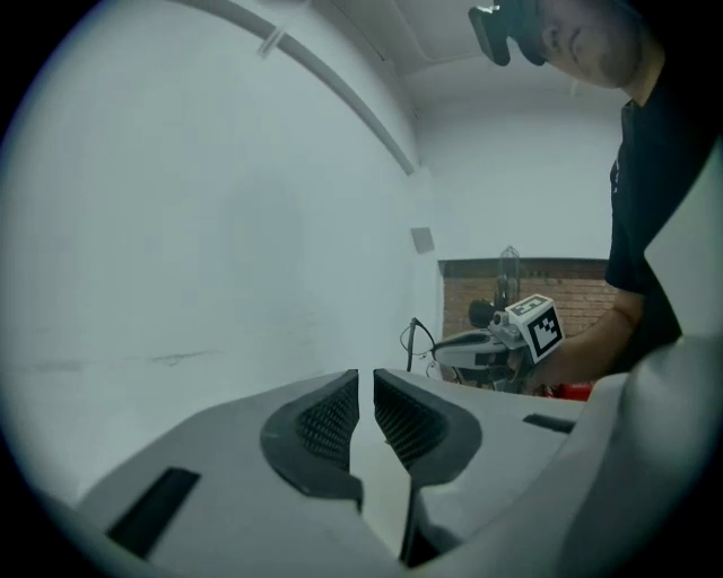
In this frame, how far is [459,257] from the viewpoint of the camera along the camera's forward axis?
1221 millimetres

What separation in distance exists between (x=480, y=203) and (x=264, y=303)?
1.532 meters

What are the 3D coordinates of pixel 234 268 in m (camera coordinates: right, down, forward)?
(-0.299, -0.045, 0.340)

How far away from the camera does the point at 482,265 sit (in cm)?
124.2

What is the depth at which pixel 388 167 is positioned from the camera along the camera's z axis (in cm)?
98.6

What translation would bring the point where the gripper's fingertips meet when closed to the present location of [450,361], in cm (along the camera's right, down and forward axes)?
(11.6, 5.4, 10.9)

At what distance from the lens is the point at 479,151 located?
42.05 inches

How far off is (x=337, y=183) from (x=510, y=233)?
124.1 cm

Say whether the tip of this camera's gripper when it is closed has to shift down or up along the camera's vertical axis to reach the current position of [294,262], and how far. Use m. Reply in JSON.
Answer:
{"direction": "up", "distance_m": 0.126}

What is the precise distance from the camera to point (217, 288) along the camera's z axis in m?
0.310

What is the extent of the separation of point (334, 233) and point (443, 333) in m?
1.305

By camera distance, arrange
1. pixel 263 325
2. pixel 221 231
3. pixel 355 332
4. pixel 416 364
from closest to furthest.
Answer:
pixel 221 231
pixel 263 325
pixel 355 332
pixel 416 364

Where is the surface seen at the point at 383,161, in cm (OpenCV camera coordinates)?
(12.6, -79.4, 93.5)

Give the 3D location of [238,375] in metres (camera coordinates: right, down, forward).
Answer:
(-0.304, 0.215, 0.336)

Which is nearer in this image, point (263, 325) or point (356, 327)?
point (263, 325)

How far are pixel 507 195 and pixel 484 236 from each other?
0.388 m

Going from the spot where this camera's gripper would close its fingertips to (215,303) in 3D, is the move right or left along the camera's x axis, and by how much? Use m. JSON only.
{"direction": "left", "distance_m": 0.333}

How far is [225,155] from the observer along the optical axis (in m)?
0.283

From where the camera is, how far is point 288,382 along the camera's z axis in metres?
0.447

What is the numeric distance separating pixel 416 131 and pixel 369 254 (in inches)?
65.47

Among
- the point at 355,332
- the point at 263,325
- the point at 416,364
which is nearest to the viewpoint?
the point at 263,325

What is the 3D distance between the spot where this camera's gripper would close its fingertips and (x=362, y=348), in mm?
672

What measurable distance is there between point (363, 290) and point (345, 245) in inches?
8.53

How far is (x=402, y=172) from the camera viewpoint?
1200 mm

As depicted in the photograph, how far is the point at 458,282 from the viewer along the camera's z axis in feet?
4.472

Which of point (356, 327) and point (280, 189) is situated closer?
point (280, 189)
